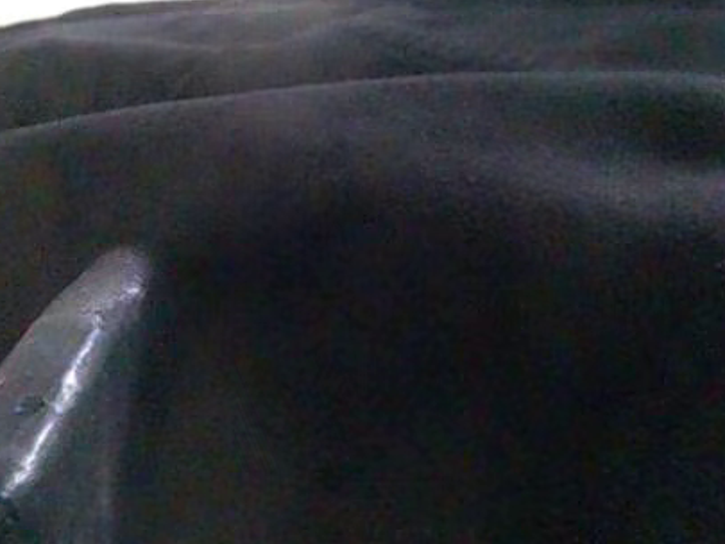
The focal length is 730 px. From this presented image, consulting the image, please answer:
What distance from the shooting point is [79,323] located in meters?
0.077

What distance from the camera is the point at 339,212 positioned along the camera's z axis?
3.45 inches

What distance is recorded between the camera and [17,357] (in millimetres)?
77

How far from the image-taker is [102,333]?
77 millimetres

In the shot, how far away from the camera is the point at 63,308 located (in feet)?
0.273

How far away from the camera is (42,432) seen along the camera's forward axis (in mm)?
64

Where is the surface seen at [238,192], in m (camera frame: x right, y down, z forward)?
(-0.016, -0.010, 0.095)

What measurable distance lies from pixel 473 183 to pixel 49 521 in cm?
5.5

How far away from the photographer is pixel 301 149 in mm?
99

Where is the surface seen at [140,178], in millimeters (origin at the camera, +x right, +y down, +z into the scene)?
(-31, -13, 102)

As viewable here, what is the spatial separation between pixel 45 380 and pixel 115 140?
0.165 feet

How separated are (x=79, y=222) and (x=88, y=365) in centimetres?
3.9

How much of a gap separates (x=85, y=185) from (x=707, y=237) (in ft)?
0.266

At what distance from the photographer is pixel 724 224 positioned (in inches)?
2.71

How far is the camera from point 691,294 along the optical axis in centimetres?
6.5

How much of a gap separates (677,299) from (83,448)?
5.5 centimetres

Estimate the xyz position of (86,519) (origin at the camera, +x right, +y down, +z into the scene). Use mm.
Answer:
(-26, 23, 70)
